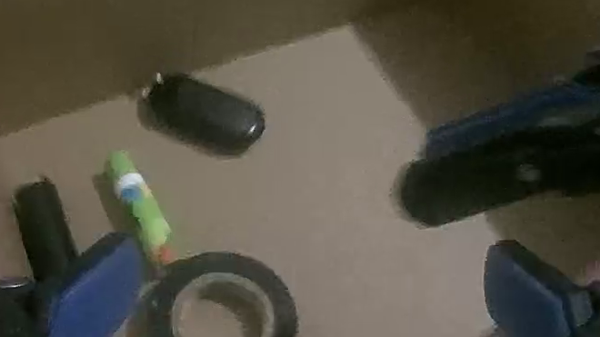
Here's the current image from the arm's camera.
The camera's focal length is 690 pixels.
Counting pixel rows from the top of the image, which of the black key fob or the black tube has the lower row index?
the black key fob
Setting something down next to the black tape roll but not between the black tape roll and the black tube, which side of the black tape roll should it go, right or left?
right
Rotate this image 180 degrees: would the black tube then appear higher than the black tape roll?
no
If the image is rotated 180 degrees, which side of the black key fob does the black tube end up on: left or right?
right
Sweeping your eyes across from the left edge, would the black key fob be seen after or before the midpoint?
before
